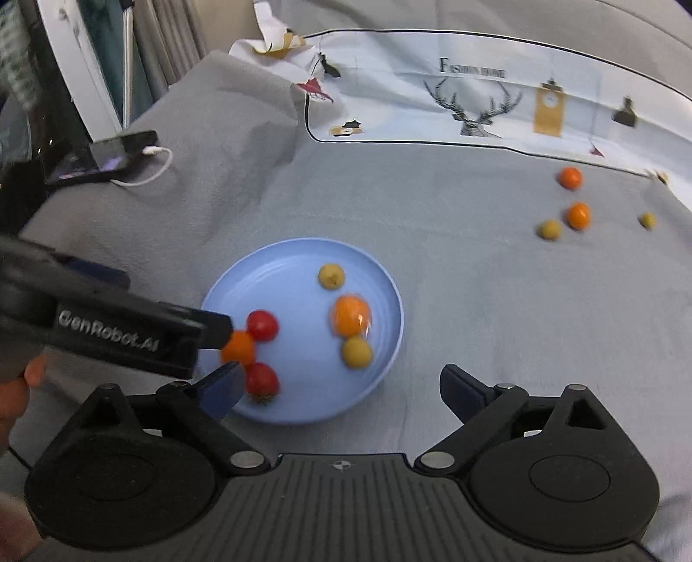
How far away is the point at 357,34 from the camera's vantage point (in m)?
0.473

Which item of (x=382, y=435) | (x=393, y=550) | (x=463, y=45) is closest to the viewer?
(x=393, y=550)

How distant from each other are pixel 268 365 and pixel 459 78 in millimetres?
575

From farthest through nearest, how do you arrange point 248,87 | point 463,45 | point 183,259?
point 463,45, point 248,87, point 183,259

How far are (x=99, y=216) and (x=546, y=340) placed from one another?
46.1cm

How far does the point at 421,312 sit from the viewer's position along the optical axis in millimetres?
316

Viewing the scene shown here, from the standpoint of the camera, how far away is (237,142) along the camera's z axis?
373 millimetres

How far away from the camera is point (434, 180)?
1.436 ft

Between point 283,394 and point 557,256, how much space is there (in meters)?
0.349

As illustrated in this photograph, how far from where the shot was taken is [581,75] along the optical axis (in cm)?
36.8

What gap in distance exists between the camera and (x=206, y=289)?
326 mm

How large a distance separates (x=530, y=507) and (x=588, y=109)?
682mm

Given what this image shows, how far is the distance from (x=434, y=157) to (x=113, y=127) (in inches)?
39.03

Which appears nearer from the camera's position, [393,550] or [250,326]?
[393,550]

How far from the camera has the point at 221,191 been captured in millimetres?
361

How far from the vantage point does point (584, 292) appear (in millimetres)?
300

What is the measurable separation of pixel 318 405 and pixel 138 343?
0.178 m

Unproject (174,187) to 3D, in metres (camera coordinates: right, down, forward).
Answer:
(-0.186, -0.114, 0.312)

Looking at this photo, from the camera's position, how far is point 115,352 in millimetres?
97

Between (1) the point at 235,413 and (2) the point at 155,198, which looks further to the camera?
(2) the point at 155,198

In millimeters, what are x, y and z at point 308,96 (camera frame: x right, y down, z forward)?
(-54, -302, 440)

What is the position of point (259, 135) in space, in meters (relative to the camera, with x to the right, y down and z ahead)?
(-0.115, -0.213, 0.400)
